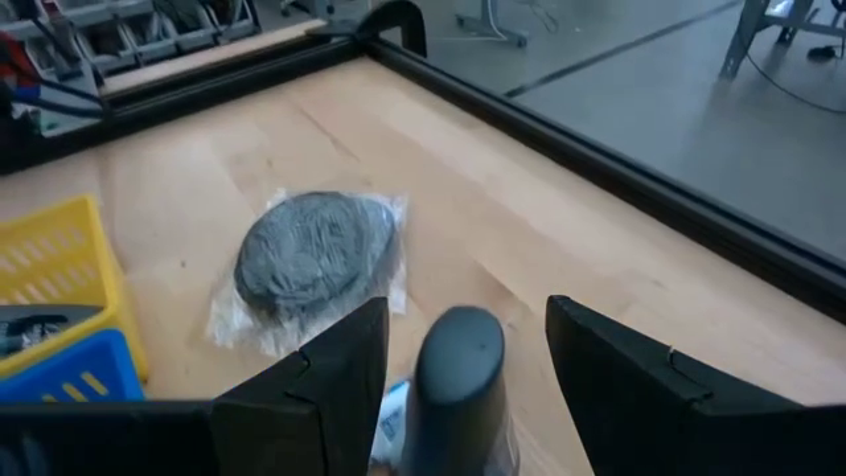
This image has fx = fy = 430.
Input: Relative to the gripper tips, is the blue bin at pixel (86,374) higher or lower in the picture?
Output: lower
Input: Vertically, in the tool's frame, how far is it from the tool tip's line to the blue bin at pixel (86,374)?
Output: down 5.3 cm
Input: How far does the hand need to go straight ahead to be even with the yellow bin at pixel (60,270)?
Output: approx. 12.7 cm
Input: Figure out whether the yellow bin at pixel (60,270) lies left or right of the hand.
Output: left
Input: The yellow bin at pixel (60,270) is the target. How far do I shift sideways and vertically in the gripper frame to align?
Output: left 22.3 cm, down 4.7 cm
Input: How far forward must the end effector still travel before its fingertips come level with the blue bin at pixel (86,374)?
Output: approx. 4.2 cm
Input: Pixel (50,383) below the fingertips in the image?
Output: yes
